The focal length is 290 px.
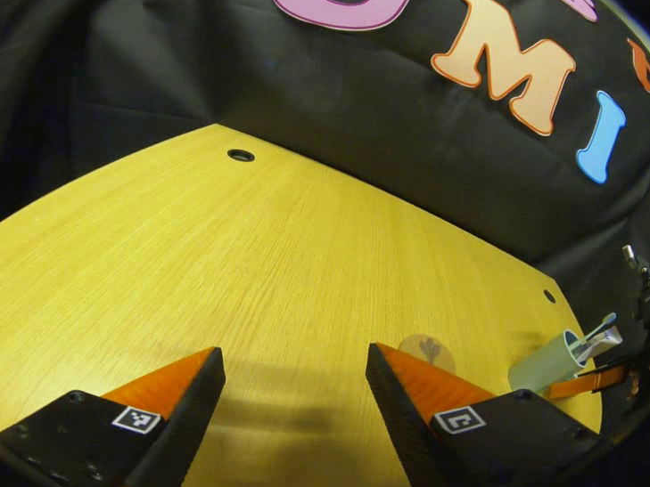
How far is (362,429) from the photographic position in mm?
185

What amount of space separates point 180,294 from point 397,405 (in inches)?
8.00

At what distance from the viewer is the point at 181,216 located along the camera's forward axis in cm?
30.3

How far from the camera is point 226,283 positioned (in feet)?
0.85

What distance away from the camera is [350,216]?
1.564ft

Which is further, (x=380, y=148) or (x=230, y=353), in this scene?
(x=380, y=148)

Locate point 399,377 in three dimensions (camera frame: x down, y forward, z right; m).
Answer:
(0.069, 0.115, 0.035)

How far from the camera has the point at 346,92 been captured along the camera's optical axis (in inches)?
19.96

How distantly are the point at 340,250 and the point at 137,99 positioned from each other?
0.57m

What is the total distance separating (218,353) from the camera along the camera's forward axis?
0.13m

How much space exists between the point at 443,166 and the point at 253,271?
51.4 centimetres

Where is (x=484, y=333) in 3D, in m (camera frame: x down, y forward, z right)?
(0.154, 0.363, 0.242)

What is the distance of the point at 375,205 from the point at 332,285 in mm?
300

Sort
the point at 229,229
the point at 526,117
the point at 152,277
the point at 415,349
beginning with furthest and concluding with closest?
the point at 526,117 → the point at 229,229 → the point at 415,349 → the point at 152,277

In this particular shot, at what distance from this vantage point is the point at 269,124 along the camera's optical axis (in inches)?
22.49

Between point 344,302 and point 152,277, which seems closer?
point 152,277

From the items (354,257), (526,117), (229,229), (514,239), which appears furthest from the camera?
(514,239)

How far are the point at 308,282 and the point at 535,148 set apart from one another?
2.117 ft

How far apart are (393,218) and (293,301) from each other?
341 mm

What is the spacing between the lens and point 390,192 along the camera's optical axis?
65.4 cm

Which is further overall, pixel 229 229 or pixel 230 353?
pixel 229 229

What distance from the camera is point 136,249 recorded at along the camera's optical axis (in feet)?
0.77

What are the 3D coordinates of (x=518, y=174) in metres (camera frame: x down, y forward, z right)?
(-0.183, 0.567, 0.480)
